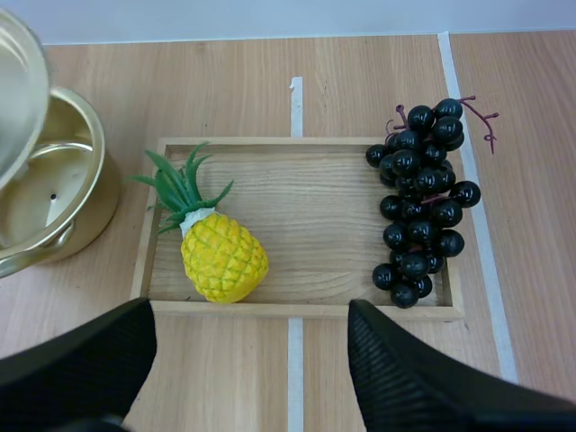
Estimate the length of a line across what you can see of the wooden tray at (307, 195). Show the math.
True span ≈ 15.8 cm
Opposite edges: (297, 315), (301, 138)
Span in pixels = √((301 − 297)² + (315 − 138)²) = 177 px
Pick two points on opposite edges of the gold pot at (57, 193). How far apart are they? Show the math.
True span ≈ 12.7 cm
Opposite edges: (23, 268), (98, 119)
Span in pixels = √((98 − 23)² + (268 − 119)²) = 167 px
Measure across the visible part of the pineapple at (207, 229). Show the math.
True span ≈ 11.2 cm
Opposite edges: (176, 170), (244, 297)
Span in pixels = √((244 − 176)² + (297 − 170)²) = 144 px
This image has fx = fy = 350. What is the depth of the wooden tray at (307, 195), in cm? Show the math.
Depth = focal length × true span / span in pixels = 350 × 15.8 / 177 = 31.2 cm
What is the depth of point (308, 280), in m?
0.293
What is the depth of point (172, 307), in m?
0.274
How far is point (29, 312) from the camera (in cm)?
30.1
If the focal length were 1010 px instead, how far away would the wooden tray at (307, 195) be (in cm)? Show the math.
Depth = focal length × true span / span in pixels = 1010 × 15.8 / 177 = 90.2 cm
